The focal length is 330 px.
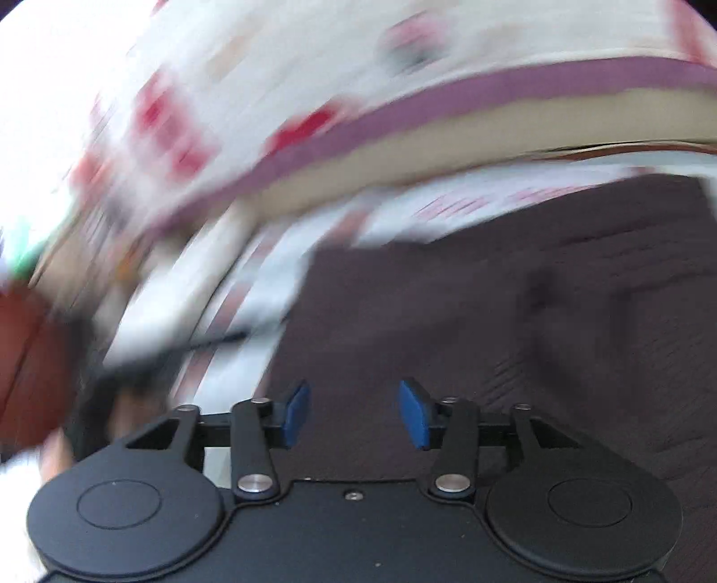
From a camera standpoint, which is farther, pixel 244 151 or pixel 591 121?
pixel 244 151

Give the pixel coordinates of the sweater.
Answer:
[515, 314]

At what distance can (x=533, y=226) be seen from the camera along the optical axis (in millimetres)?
282

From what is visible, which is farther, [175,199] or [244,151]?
[175,199]

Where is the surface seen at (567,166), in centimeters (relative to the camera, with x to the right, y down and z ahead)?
(27.0, -18.1, 32.3)

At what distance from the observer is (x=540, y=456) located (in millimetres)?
61

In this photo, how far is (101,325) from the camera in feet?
2.309

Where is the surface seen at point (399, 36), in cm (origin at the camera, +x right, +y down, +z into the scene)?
(6.1, -33.7, 30.4)

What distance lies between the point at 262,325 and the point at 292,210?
0.273 metres

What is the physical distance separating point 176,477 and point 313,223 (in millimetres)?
538

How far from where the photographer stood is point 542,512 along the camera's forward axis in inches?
1.76

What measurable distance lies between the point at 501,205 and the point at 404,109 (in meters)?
0.185

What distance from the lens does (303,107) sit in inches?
16.84

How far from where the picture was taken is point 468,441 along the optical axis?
2.79 inches

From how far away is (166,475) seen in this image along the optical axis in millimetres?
55

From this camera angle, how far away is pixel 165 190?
681 mm

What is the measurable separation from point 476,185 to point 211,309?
48.7 cm

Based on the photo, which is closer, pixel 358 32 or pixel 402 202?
pixel 358 32
